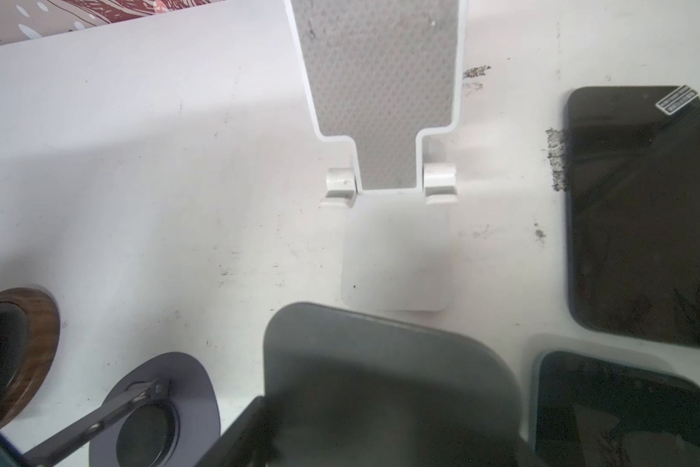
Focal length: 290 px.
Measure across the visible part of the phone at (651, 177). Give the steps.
Real size ≈ 14.7 cm
Edge pixels: (650, 86), (655, 340)
Apparent size = sqrt((655 - 650)^2 + (340 - 86)^2) = 254 px
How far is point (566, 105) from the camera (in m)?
0.20
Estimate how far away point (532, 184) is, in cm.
18.4
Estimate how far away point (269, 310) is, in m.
0.18
